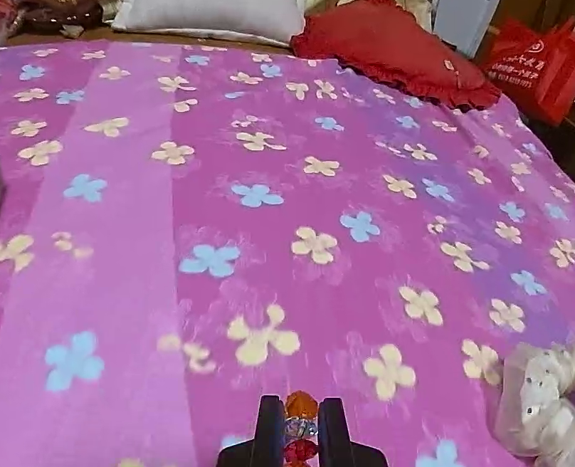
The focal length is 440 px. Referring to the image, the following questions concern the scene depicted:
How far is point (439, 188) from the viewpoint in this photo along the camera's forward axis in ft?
1.596

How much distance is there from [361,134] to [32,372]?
1.479ft

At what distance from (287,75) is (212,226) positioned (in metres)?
0.387

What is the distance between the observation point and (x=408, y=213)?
0.423m

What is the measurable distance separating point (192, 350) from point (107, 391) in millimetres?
57

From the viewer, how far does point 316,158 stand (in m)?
0.458

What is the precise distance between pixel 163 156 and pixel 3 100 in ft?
0.810

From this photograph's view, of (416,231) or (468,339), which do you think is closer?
(468,339)

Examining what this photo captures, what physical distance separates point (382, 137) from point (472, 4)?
101.4 centimetres

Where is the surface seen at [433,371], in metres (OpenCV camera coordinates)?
(0.100, 0.092, 0.277)

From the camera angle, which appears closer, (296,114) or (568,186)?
(296,114)

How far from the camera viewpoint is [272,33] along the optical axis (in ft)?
2.869

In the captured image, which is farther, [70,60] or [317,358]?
[70,60]

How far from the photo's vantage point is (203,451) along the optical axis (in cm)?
20.0

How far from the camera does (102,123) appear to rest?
0.422 meters

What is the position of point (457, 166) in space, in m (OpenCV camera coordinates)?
(0.225, -0.096, 0.552)

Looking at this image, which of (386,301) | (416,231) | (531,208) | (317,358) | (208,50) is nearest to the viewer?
(317,358)

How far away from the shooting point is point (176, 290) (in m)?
0.279

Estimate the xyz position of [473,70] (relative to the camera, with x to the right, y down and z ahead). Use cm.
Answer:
(37.7, -35.1, 81.2)

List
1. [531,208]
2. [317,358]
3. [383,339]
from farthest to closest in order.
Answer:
[531,208], [383,339], [317,358]

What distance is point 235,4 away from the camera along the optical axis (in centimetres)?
83.5

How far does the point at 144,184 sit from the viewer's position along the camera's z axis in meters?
0.358

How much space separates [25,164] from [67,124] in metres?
0.082
